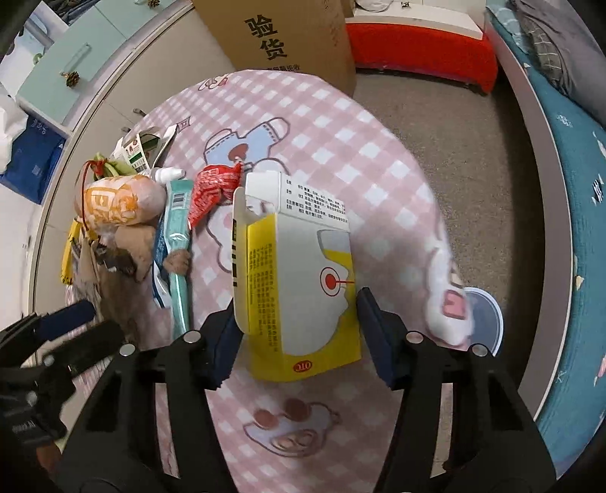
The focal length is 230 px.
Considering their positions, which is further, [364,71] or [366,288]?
[364,71]

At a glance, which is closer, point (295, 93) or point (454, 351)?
point (454, 351)

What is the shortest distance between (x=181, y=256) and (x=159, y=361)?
10.9 cm

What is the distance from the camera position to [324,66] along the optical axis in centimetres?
76.5

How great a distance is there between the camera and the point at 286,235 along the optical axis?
0.330ft

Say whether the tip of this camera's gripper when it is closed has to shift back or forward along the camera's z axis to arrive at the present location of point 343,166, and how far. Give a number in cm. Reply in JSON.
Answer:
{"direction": "forward", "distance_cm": 2.4}

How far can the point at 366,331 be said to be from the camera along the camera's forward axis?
0.10m

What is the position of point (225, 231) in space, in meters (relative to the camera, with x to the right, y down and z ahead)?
(-0.059, -0.002, 0.168)

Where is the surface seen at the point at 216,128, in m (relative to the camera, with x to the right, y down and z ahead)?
(-0.090, -0.107, 0.208)

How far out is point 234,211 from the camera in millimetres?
102

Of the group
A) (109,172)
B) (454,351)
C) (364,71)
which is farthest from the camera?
(364,71)

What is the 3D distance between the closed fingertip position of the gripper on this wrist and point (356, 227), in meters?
0.05

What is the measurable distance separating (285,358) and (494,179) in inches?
42.98

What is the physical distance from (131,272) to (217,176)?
130mm

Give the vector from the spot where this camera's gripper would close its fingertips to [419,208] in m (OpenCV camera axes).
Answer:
(0.069, -0.052, 0.001)

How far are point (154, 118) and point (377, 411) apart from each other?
0.43 metres

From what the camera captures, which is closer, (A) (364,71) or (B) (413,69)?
(B) (413,69)

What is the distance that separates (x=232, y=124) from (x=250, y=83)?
2.52 inches

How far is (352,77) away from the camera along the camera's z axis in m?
0.98

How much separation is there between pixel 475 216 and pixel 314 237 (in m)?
0.91

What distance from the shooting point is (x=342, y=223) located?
0.429 ft

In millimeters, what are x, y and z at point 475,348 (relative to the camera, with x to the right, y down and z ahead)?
(64, 43, 62)

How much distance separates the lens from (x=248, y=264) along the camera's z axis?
0.10 meters

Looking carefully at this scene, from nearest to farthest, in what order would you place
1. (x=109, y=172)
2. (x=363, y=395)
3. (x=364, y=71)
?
(x=363, y=395) < (x=109, y=172) < (x=364, y=71)

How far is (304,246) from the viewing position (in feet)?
0.34

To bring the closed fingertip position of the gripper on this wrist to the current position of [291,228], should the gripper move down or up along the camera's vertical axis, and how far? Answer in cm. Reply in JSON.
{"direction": "up", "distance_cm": 3.9}

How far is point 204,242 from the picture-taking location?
171 millimetres
